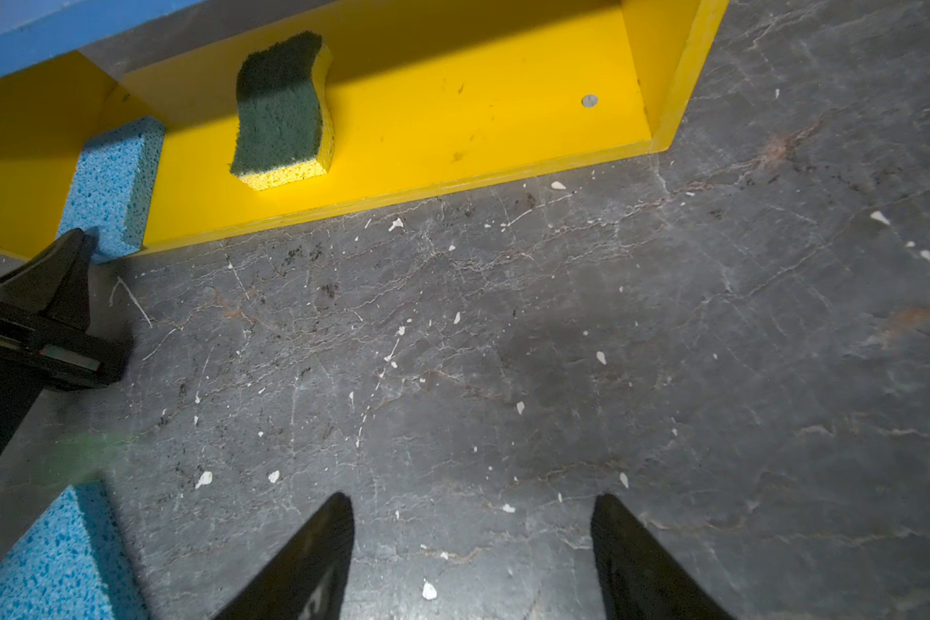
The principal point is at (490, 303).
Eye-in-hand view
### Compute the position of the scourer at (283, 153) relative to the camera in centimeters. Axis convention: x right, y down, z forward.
(-13.1, -10.2, 24.2)

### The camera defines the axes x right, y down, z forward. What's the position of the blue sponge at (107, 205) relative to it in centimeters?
(-29.9, -8.2, 28.5)

